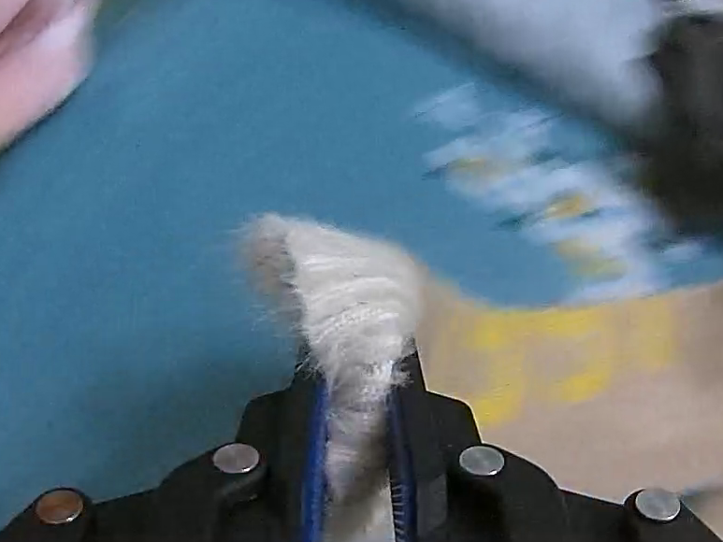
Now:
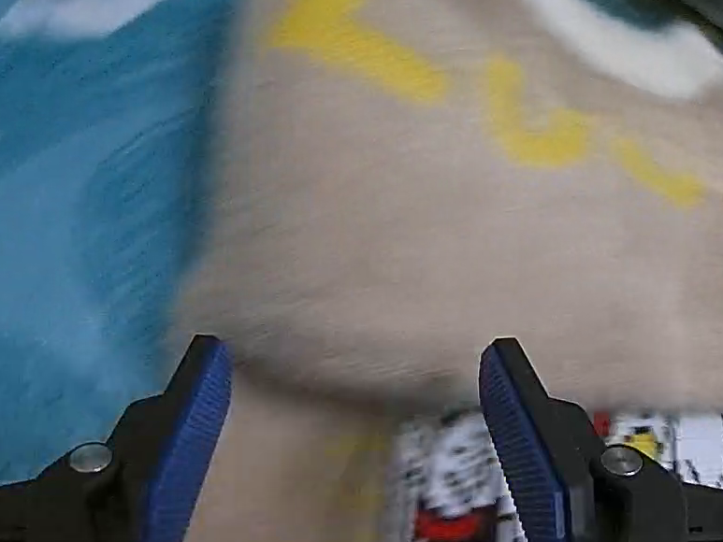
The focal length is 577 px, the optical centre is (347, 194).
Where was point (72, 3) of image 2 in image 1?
[615, 288]
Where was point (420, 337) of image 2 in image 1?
out of view
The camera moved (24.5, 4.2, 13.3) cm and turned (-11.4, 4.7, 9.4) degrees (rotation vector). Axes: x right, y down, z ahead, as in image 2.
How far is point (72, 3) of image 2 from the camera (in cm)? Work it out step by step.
In image 1: (615, 288)
Lens distortion: too large to triangulate
Depth by eye: about 20.1 cm
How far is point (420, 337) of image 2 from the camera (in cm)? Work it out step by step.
In image 1: out of view, so can't triangulate
Depth by eye: about 16.4 cm
